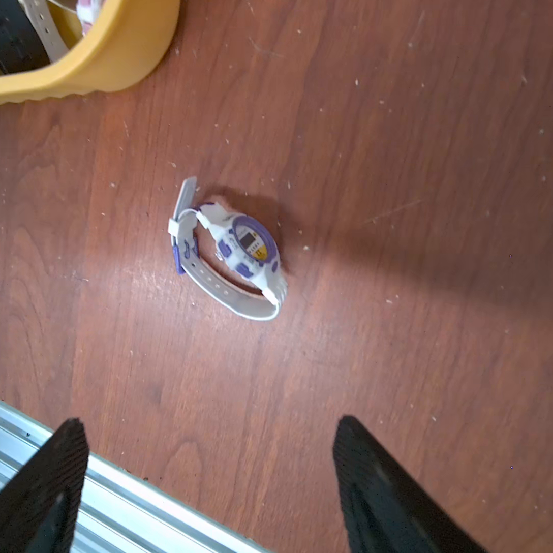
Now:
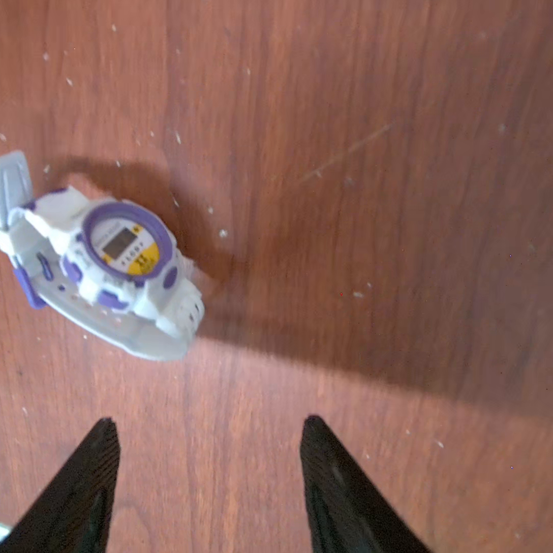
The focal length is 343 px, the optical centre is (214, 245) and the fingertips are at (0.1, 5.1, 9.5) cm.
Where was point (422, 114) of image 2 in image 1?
[441, 197]
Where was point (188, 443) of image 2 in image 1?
[250, 395]
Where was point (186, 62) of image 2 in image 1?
[303, 143]
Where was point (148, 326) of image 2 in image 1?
[253, 295]
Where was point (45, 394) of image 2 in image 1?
[151, 341]
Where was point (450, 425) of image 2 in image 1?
[441, 404]
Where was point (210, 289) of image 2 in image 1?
[291, 282]
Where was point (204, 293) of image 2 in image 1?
[288, 283]
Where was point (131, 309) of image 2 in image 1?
[252, 279]
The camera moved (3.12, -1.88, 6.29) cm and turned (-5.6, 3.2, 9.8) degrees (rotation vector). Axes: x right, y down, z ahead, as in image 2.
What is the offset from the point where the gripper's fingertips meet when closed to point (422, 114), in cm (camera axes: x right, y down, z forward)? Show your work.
Same point in image 1: (441, 197)
Lens distortion: small, but non-square pixels can throw off triangulation
Depth ≈ 8.7 cm
Right of the camera ≈ 5.3 cm
Down from the camera ≈ -3.1 cm
From the fingertips = (right, down, depth) − fingertips = (5.3, -3.1, 8.7) − (0.1, 5.1, 9.5) = (5.2, -8.2, -0.8) cm
Between the fingers? no
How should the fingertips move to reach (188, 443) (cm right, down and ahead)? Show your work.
Same point in image 1: (250, 395)
Lens distortion: small
Corrected for the turn = (250, 395) rotated by (5.6, -3.2, -9.8) degrees = (251, 350)
Shift in y = 350 − 443 = -93 px
Pixels from centre = 350 − 245 = 105 px
Depth = (focal length × move down − pixels from centre × move ahead) ÷ shift = (343 × (-1.88) − 105 × 6.29) ÷ (-93) = (-644.84 − 660.45) ÷ (-93) = -1305.29 ÷ (-93) = 14.0 cm
Right of the camera ≈ -1.0 cm
Down from the camera ≈ 7.6 cm
From the fingertips = (right, down, depth) − fingertips = (-1.0, 7.6, 14.0) − (0.1, 5.1, 9.5) = (-1.1, 2.5, 4.5) cm
Between the fingers? no
